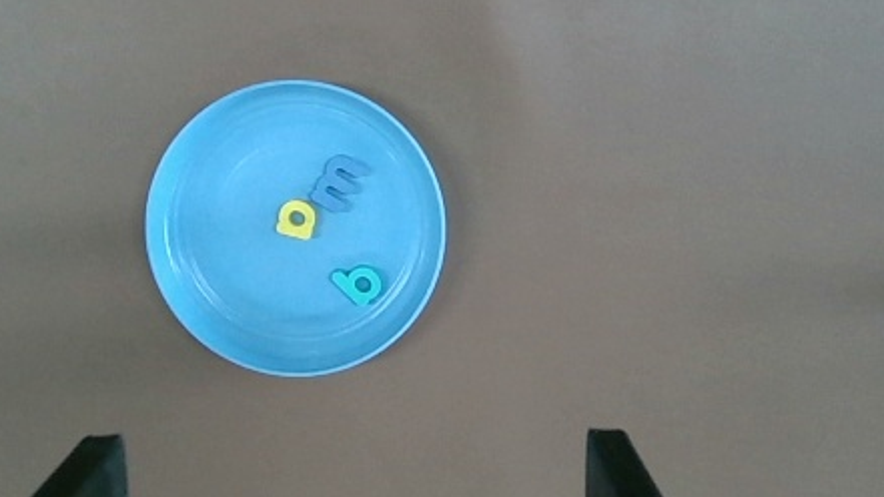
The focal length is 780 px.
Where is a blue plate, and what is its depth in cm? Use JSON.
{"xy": [311, 295], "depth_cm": 53.6}
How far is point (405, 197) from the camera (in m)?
0.53
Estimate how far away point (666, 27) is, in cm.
52.2
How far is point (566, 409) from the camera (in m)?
0.55
